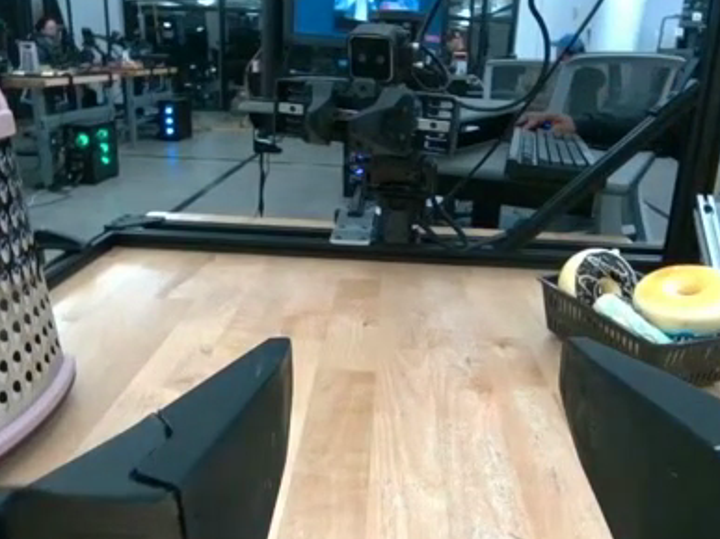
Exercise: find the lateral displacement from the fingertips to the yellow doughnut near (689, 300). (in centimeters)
Looks like 24.5 cm to the right.
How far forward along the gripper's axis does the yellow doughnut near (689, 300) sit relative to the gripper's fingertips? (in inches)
That'd be 13.5 in.
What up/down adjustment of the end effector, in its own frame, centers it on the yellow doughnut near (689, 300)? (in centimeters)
It's 14.4 cm down in the gripper's frame.
